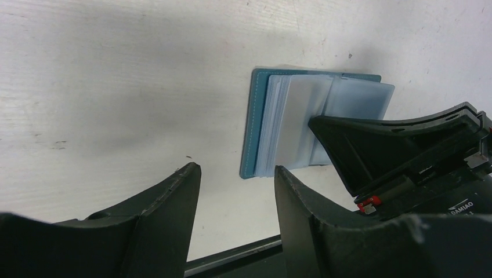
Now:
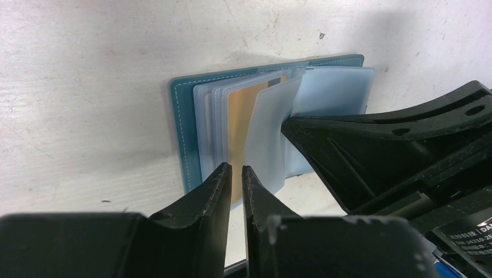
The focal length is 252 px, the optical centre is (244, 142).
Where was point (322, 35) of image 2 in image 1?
[350, 55]
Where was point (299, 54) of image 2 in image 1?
[334, 66]
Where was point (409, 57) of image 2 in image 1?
[405, 83]
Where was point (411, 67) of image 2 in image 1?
[405, 90]
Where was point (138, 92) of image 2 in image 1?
[233, 74]
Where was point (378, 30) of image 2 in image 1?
[386, 58]
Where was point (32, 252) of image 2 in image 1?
on the gripper
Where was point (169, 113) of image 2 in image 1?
[247, 94]
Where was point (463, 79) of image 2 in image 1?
[440, 108]
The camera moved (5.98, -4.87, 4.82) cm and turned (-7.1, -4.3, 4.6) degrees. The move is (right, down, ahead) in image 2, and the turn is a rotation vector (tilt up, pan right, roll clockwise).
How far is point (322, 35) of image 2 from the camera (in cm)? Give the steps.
In image 1: (350, 55)
Lens distortion: small
Without the rotation = (350, 55) rotated by (7.1, 4.3, -4.6) degrees = (370, 4)
Disparity in x = 370 - 322 = 48 px
Pixels from centre = 370 - 244 = 126 px
Depth = (focal length * move right - pixels from centre * move ahead) / disparity = (252 * 5.98 - 126 * 4.82) / 48 = (1506.96 - 607.32) / 48 = 899.64 / 48 = 18.7 cm
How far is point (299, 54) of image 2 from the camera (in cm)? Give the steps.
In image 1: (334, 66)
Lens distortion: small
Without the rotation = (334, 66) rotated by (7.1, 4.3, -4.6) degrees = (353, 19)
Disparity in x = 353 - 299 = 54 px
Pixels from centre = 353 - 244 = 109 px
Depth = (focal length * move right - pixels from centre * move ahead) / disparity = (252 * 5.98 - 109 * 4.82) / 54 = (1506.96 - 525.38) / 54 = 981.58 / 54 = 18.2 cm
